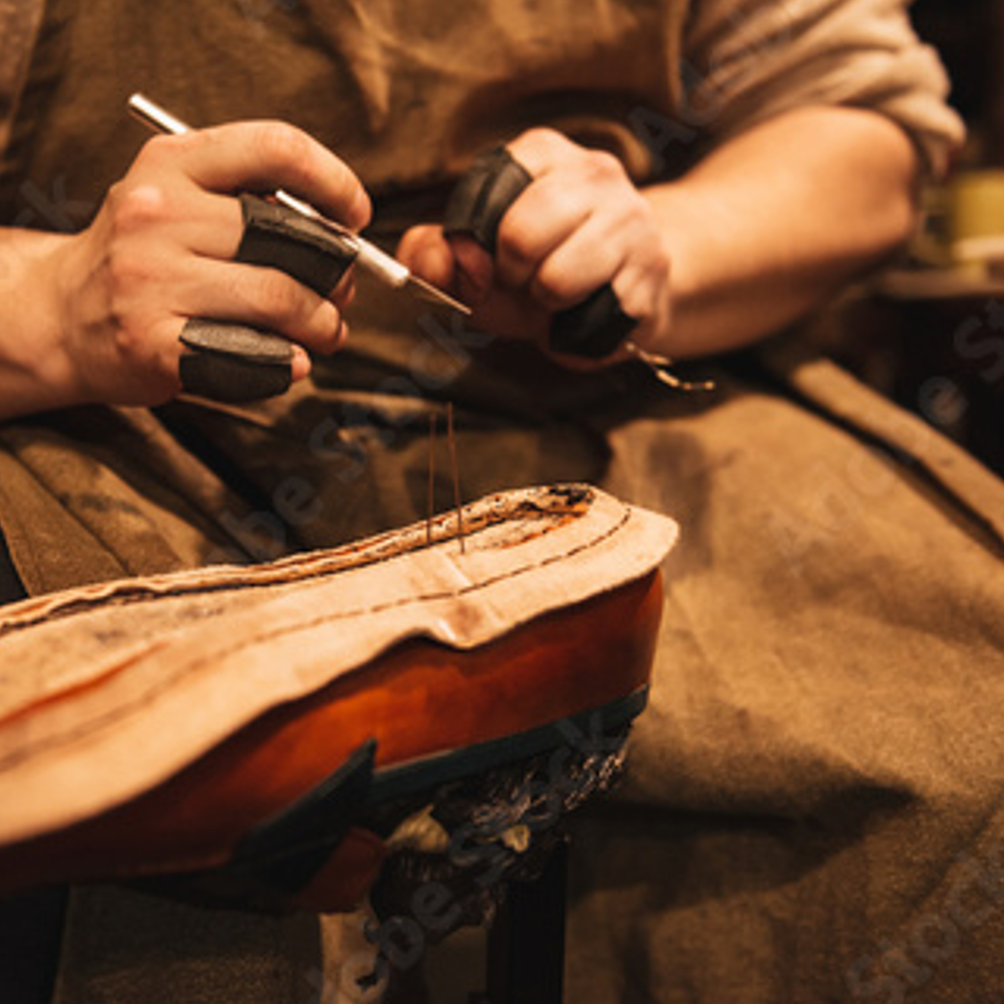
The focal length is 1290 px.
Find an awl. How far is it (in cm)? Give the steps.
Location: (302, 208)
Edge pixels: (133, 98), (465, 315)
Size in the image = sqrt((465 - 133)^2 + (315 - 98)^2) = 397 px
Actual size: about 13.5 cm
Depth = focal length * actual size / size in the image = 1290 * 13.5 / 397 = 43.9 cm
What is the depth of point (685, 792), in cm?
47.9
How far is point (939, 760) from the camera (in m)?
0.450
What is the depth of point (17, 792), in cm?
29.9
